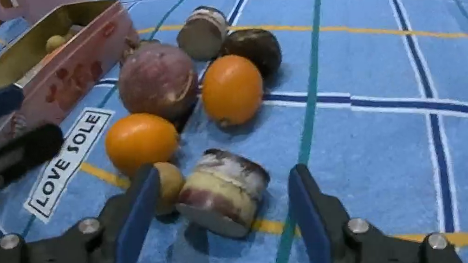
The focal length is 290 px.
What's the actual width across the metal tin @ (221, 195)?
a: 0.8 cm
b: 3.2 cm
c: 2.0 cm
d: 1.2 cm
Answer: b
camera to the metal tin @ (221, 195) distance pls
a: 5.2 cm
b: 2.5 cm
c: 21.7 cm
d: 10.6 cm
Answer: d
